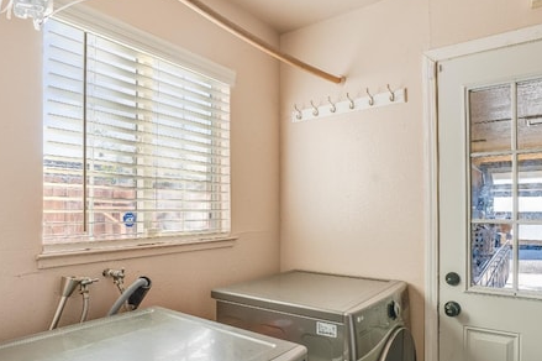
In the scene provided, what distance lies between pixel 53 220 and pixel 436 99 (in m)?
1.77

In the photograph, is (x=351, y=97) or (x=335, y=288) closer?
(x=335, y=288)

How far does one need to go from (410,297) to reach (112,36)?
1819mm

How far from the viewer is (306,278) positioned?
6.79 ft

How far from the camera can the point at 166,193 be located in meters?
1.79

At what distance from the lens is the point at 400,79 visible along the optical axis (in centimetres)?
201

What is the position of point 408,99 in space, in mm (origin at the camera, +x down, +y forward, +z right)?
(-419, 1977, 720)

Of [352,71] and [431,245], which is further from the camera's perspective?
[352,71]

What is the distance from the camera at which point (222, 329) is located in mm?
1235

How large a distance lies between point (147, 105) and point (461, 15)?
60.9 inches

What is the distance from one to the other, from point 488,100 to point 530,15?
38 cm

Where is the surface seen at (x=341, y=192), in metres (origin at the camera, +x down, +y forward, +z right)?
(0.07, 2.19, 0.41)

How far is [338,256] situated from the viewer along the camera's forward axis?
217cm

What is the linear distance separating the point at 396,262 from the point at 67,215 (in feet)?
5.10

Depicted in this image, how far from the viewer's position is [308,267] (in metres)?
2.29

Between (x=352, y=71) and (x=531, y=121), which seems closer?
(x=531, y=121)

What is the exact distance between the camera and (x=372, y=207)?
2066 mm

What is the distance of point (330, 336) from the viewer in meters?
1.39

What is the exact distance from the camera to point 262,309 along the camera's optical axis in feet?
5.20

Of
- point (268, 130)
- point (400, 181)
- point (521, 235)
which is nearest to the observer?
point (521, 235)

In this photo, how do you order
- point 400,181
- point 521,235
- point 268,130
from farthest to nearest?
point 268,130 > point 400,181 > point 521,235

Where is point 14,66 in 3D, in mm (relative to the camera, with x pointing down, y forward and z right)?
(-375, 1335, -851)

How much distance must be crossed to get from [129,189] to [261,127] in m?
0.96
